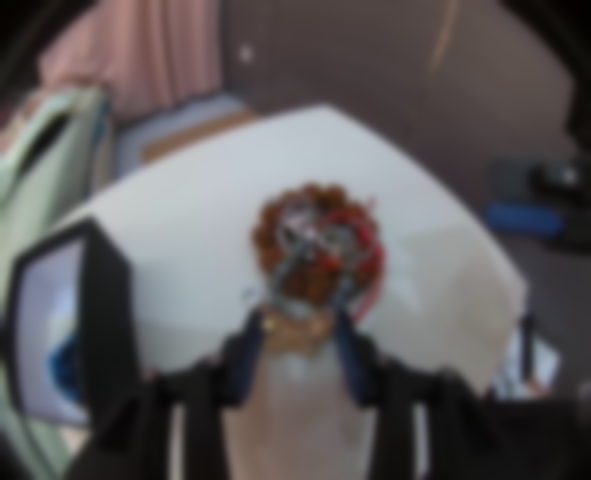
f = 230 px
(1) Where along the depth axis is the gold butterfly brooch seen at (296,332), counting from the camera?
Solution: 11.5 centimetres
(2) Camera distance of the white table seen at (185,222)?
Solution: 16.3 centimetres
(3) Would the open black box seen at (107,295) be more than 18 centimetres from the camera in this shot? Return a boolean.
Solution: False
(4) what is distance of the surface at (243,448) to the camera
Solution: 9.1 centimetres
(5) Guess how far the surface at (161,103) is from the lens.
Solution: 104.1 centimetres
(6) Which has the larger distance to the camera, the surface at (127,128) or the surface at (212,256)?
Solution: The surface at (127,128)
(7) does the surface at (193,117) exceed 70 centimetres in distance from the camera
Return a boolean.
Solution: True
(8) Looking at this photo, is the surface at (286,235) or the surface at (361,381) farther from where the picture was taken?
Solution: The surface at (286,235)
